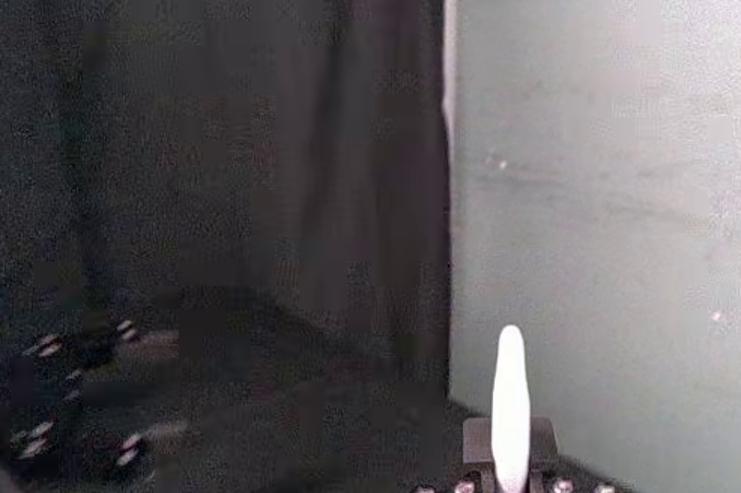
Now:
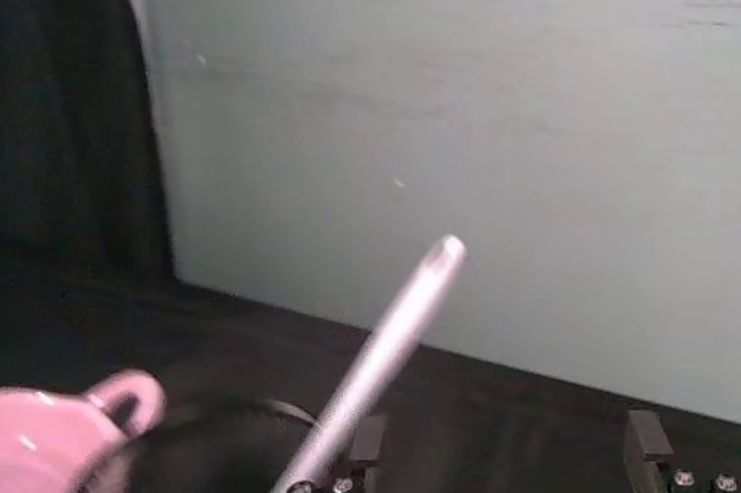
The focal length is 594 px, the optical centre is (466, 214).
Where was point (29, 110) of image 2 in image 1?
[348, 207]
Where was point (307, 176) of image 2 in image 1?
[601, 293]
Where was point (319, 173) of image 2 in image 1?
[615, 291]
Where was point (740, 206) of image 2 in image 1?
out of view
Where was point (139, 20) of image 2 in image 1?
[447, 125]
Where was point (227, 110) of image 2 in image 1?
[522, 216]
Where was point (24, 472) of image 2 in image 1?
out of view
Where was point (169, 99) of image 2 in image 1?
[464, 200]
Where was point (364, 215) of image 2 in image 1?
[664, 345]
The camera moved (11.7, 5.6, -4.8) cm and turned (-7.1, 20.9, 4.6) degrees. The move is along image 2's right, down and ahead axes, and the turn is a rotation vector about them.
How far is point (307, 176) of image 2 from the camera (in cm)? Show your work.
In image 1: (601, 293)
Lens distortion: small
Without the rotation = (601, 293) rotated by (7.1, -20.9, -4.6) degrees = (384, 215)
Disparity in x = 384 - 307 = 77 px
Pixels from centre = 384 - 466 = -82 px
Depth = (focal length × move right - pixels from centre × move ahead) / disparity = (594 × 11.7 - (-82) × (-4.8)) / 77 = (6949.8 - 393.6) / 77 = 6556.2 / 77 = 85.1 cm
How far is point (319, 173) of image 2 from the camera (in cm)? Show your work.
In image 1: (615, 291)
Lens distortion: small
Without the rotation = (615, 291) rotated by (7.1, -20.9, -4.6) degrees = (397, 212)
Disparity in x = 397 - 319 = 78 px
Pixels from centre = 397 - 466 = -69 px
Depth = (focal length × move right - pixels from centre × move ahead) / disparity = (594 × 11.7 - (-69) × (-4.8)) / 78 = (6949.8 - 331.2) / 78 = 6618.6 / 78 = 84.9 cm
